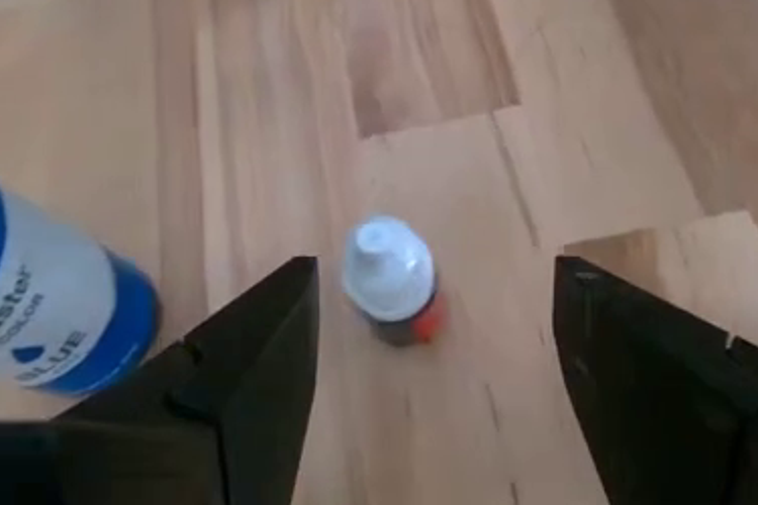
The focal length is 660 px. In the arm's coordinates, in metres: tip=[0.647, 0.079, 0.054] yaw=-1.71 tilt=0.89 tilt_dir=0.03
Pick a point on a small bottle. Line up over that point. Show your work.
Small bottle: pixel (389, 283)
Where the gripper would land: (469, 348)
Gap right in the image ≈ -0.010 m
Gap up in the image ≈ 0.003 m
Image right, in the arm's axes = (cos(yaw), sin(yaw)) = (cos(-1.71), sin(-1.71)) = (-0.139, -0.990)
Image up, in the arm's axes = (-sin(yaw), cos(yaw)) = (0.990, -0.139)
Move = gap right * image right + gap up * image up = -0.010 * (-0.139, -0.990) + 0.003 * (0.990, -0.139) = (0.004, 0.009) m
Target = tip + move = (0.647, 0.079) + (0.004, 0.009) = (0.651, 0.088) m
Length of the move = sqrt(0.004^2 + 0.009^2) = 0.010 m
Lined up before the move (within 0.02 m)? 0.010 < 0.02, so yes
